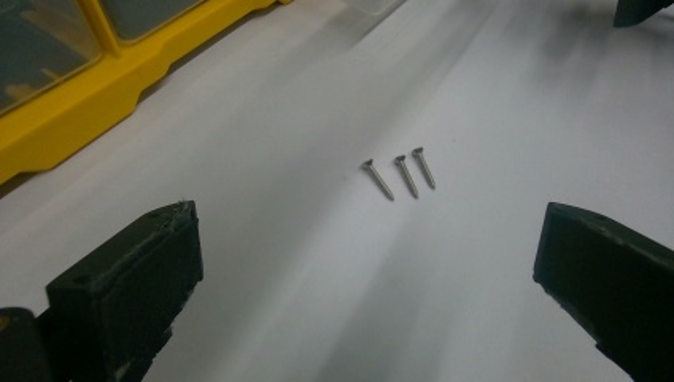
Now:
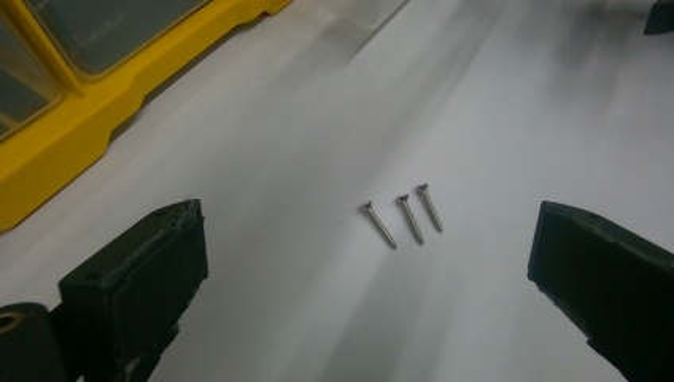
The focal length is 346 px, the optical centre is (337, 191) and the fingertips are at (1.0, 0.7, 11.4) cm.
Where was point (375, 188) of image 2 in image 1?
[375, 150]
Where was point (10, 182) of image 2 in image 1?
[53, 125]
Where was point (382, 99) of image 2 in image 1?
[382, 78]
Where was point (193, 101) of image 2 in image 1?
[213, 71]
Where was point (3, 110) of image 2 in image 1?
[47, 66]
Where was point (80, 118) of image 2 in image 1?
[116, 75]
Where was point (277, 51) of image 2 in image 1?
[288, 35]
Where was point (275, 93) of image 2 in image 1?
[286, 69]
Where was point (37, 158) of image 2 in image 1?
[77, 106]
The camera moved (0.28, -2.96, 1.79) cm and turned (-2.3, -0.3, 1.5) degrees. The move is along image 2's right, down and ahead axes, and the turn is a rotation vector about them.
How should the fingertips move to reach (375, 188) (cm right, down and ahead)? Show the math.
Match in image 1: (375, 150)
Lens distortion: small
With the camera's turn undone = (375, 150) rotated by (2.3, 0.3, -1.5) degrees = (376, 135)
Parallax in y = 135 - 188 = -53 px
Pixels from centre = 135 - 191 = -56 px
Depth = (focal length * move down - pixels from centre * move ahead) / parallax = (346 * (-2.96) - (-56) * 1.79) / (-53) = (-1024.16 - (-100.24)) / (-53) = -923.92 / (-53) = 17.4 cm
Right of the camera = (x - centre x) * depth / focal length = (375 - 337) * 17.4 / 346 = 1.9 cm
Down from the camera = (y - centre y) * depth / focal length = (188 - 191) * 17.4 / 346 = -0.2 cm
From the fingertips = (right, down, depth) - fingertips = (1.9, -0.2, 17.4) - (1.0, 0.7, 11.4) = (0.9, -0.9, 6.0) cm
Would closing now pinch that exact spot? no
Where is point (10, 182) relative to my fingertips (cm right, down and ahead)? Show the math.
Match in image 1: (53, 125)
Lens distortion: small
With the camera's turn undone = (53, 125) rotated by (2.3, 0.3, -1.5) degrees = (52, 118)
Parallax in y = 118 - 182 = -64 px
Pixels from centre = 118 - 191 = -73 px
Depth = (focal length * move down - pixels from centre * move ahead) / parallax = (346 * (-2.96) - (-73) * 1.79) / (-64) = (-1024.16 - (-130.67)) / (-64) = -893.49 / (-64) = 14.0 cm
Right of the camera ≈ -13.4 cm
Down from the camera ≈ -0.4 cm
From the fingertips = (right, down, depth) - fingertips = (-13.4, -0.4, 14.0) - (1.0, 0.7, 11.4) = (-14.4, -1.1, 2.6) cm
Would closing now pinch that exact spot? no
